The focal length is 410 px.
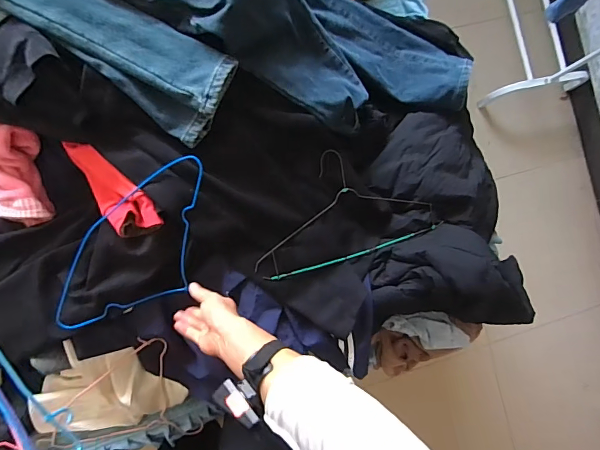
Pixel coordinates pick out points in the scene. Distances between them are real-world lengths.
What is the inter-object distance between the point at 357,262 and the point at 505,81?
40.62 inches

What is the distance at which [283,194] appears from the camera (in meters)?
0.730

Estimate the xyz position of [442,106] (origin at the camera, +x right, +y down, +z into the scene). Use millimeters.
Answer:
(282, -234, 789)

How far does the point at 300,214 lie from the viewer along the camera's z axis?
2.425 ft

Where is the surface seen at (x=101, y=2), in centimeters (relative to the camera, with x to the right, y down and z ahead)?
(-28.3, -31.8, 60.5)

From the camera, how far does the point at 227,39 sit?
2.038ft

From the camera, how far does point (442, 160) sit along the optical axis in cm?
76.7

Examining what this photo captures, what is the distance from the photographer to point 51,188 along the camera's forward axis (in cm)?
76.9

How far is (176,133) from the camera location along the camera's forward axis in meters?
0.650

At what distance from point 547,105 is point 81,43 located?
1.554m

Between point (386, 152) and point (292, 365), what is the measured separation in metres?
0.466

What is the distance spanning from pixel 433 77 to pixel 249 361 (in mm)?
639

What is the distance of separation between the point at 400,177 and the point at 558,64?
3.212ft

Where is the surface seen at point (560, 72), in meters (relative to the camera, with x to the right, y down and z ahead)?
(0.865, -0.507, 1.304)

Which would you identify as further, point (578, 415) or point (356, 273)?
point (578, 415)

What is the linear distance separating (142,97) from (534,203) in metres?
1.586

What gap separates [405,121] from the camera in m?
0.802

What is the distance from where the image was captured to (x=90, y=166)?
0.714 meters

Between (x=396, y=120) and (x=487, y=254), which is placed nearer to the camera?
(x=487, y=254)

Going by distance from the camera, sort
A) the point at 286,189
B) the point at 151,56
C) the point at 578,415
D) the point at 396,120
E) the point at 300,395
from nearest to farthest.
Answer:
the point at 300,395 → the point at 151,56 → the point at 286,189 → the point at 396,120 → the point at 578,415

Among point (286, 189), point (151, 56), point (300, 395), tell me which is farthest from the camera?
point (286, 189)

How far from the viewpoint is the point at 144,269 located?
70.1cm

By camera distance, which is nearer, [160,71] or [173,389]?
[160,71]
